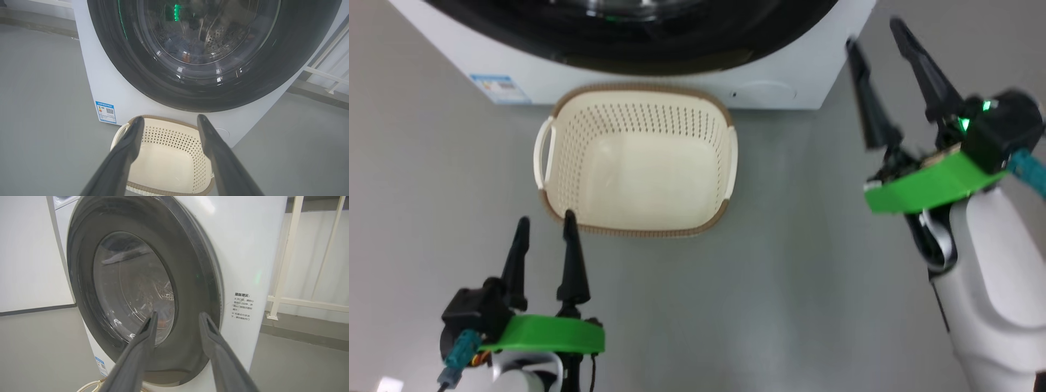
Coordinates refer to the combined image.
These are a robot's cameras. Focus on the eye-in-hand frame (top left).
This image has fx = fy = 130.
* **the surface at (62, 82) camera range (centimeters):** 67
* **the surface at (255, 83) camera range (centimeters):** 31
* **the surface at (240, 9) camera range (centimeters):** 26
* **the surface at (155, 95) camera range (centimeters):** 36
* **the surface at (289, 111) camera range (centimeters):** 93
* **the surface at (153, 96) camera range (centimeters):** 37
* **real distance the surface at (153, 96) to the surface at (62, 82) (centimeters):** 60
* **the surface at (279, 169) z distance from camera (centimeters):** 54
